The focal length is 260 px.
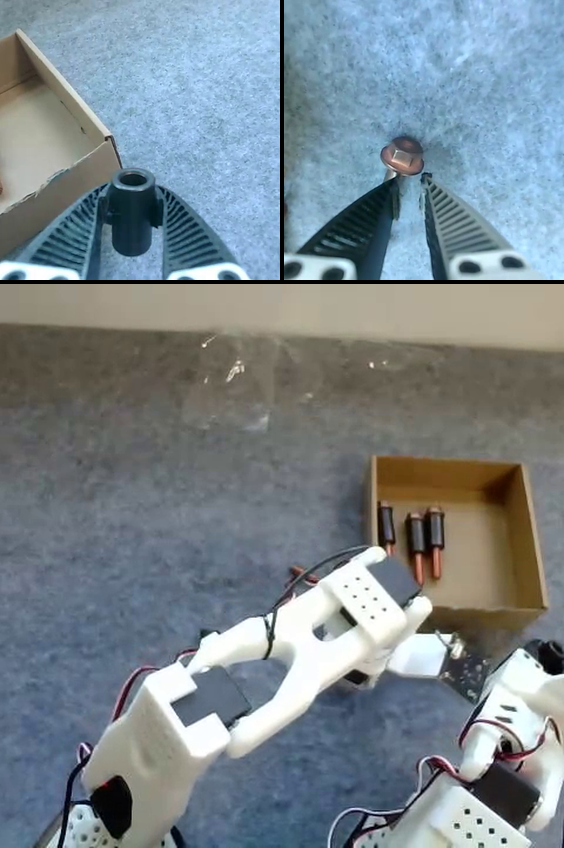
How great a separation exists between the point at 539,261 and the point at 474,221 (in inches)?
4.67

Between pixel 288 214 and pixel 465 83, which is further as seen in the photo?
pixel 288 214

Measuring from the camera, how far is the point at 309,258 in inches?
2.89

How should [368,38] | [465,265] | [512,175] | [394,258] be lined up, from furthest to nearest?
[394,258] > [512,175] > [368,38] > [465,265]

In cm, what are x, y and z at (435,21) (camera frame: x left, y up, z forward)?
(-0.4, 4.5, 10.1)

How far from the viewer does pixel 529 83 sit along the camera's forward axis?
0.118 meters

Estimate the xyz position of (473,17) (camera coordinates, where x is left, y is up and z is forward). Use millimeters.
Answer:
(-19, 47, 102)

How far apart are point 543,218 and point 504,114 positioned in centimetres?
7.8

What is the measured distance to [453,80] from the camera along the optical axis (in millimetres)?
113

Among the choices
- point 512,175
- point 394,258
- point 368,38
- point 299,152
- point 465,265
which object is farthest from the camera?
point 394,258

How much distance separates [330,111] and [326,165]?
0.096ft

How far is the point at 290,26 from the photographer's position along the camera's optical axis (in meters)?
0.096

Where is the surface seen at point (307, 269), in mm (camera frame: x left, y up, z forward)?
(31, -34, 69)

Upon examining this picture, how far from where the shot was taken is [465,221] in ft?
0.309

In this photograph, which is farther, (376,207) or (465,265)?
(376,207)

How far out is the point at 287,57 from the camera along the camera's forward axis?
102 millimetres

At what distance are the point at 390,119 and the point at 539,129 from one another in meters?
0.072

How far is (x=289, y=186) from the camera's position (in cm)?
13.1

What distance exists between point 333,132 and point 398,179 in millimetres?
40

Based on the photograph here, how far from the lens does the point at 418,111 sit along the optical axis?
4.68 inches

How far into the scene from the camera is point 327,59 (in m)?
0.103

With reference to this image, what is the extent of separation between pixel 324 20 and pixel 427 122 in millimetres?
59

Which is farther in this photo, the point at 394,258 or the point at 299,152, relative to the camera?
the point at 394,258
